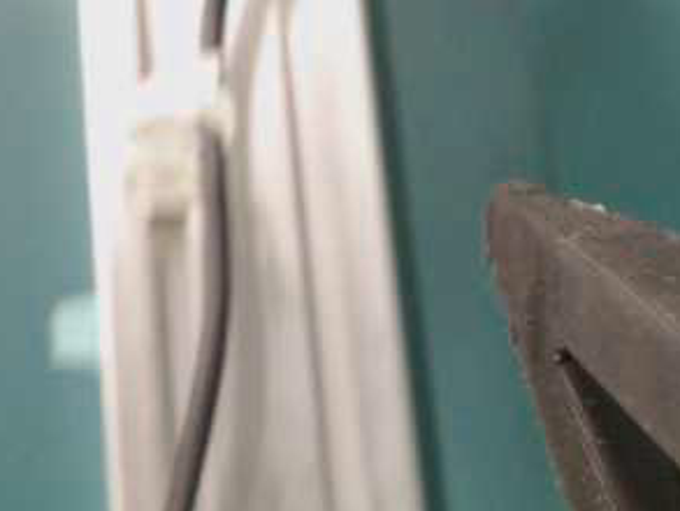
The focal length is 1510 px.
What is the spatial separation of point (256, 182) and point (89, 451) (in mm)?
67

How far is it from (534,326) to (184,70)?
0.179 meters

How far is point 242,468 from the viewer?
0.292m

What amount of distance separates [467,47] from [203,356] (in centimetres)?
10.6

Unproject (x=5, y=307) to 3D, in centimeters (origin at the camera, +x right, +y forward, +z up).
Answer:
(-7.2, 32.2, -1.1)

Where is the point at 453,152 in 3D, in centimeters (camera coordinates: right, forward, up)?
(2.6, 34.2, 2.3)

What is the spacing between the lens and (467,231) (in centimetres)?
33.8

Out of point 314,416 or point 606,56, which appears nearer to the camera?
point 314,416

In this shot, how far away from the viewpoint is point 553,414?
0.137 m

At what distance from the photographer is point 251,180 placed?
30.5 centimetres

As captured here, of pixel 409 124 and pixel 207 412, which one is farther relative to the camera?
pixel 409 124

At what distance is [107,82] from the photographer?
0.313 m

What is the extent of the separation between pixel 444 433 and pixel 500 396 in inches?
0.58

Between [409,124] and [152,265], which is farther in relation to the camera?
[409,124]

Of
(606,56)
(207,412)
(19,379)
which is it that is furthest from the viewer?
(606,56)

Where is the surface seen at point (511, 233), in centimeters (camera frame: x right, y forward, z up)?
(1.6, 14.6, 0.2)

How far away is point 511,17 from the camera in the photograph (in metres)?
0.353

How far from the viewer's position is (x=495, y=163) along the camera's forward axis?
1.125 ft

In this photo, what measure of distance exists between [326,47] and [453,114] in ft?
0.142

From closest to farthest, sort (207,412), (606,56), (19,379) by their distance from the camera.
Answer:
(207,412)
(19,379)
(606,56)

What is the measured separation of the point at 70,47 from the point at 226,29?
0.045 meters

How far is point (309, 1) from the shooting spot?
0.317m

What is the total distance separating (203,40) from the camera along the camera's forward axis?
30.8 centimetres
